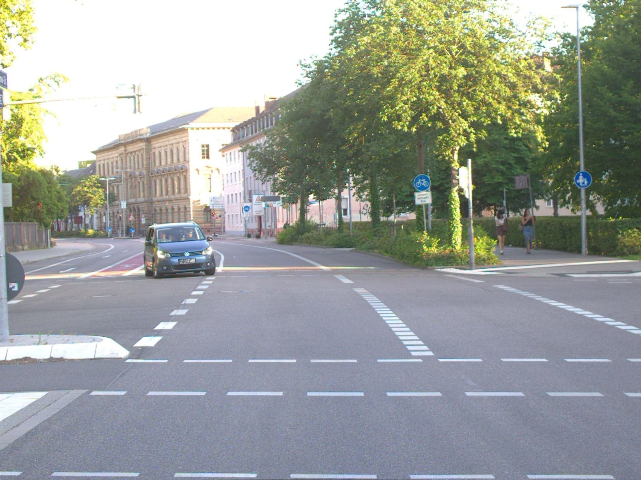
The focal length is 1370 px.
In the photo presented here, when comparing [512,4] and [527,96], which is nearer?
[512,4]

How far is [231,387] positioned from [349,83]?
1259 inches

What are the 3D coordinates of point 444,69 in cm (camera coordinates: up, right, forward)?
(525, 385, 4252)

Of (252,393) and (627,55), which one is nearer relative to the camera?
(252,393)

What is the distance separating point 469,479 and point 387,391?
4.24 m

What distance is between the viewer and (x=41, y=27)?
39.4 m

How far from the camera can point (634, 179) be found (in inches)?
2067

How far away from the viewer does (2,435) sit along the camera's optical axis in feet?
32.1

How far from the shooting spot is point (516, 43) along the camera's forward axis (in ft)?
139

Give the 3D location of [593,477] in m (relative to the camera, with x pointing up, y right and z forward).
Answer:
(-1.43, 1.65, 8.32)

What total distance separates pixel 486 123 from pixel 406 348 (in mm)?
30642

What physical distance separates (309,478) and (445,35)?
36539 mm

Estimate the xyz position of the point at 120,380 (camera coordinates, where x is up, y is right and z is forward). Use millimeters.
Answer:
(-1358, -1939, 13330)

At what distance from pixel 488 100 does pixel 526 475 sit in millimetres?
34747

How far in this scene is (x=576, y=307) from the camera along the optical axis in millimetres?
23677

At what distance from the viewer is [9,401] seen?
1176cm

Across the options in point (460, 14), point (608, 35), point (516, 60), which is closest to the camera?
point (516, 60)

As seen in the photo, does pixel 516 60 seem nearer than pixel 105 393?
No

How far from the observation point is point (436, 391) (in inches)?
492

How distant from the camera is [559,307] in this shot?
23.8 m

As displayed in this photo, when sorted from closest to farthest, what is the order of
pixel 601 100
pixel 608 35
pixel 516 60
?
1. pixel 516 60
2. pixel 601 100
3. pixel 608 35

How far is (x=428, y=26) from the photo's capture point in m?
42.3

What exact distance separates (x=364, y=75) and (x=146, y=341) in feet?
84.7
